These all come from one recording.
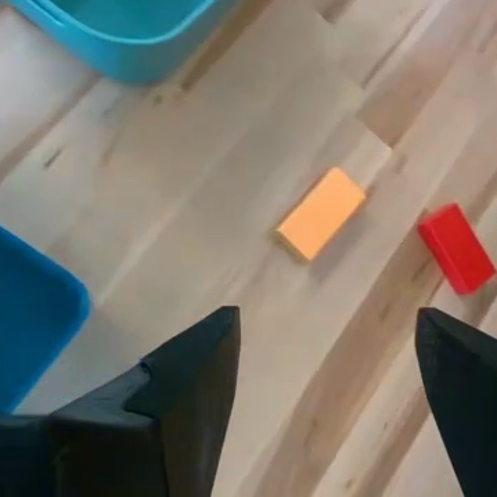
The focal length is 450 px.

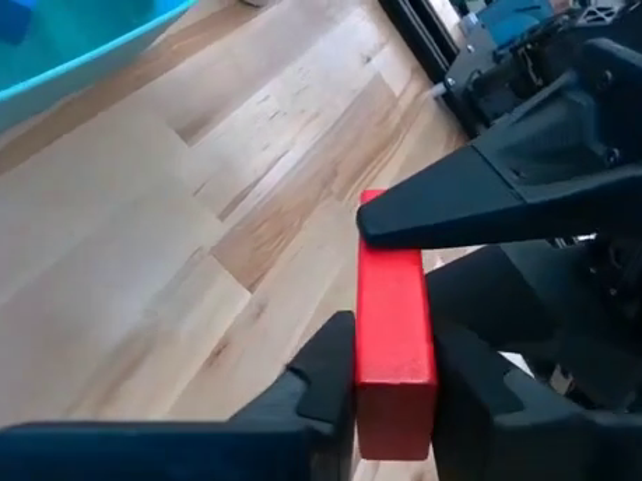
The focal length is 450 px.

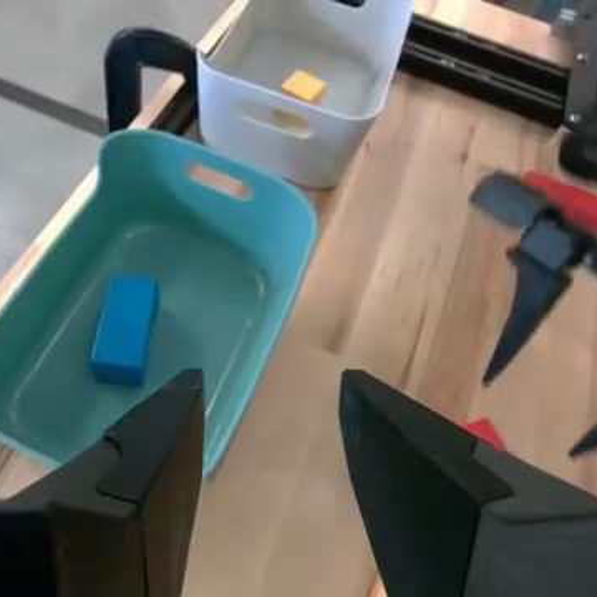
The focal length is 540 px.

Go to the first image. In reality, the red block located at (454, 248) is 3.5 cm wide.
